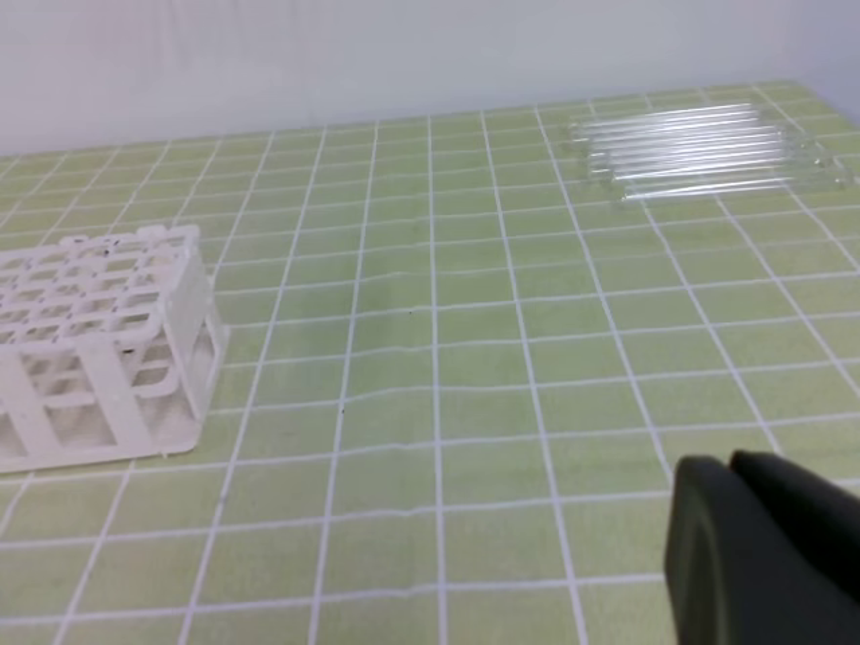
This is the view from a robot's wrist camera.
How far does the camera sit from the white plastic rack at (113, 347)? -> Approx. 0.339 meters
